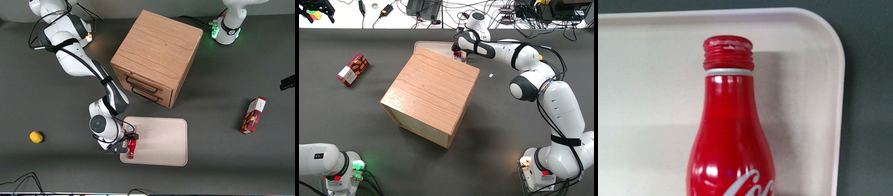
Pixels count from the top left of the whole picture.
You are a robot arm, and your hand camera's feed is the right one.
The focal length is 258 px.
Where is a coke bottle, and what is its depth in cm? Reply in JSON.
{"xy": [729, 171], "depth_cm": 12.9}
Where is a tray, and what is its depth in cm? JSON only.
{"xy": [621, 104], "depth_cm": 20.0}
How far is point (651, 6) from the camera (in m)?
0.19
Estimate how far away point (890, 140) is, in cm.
16.7
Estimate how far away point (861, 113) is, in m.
0.17
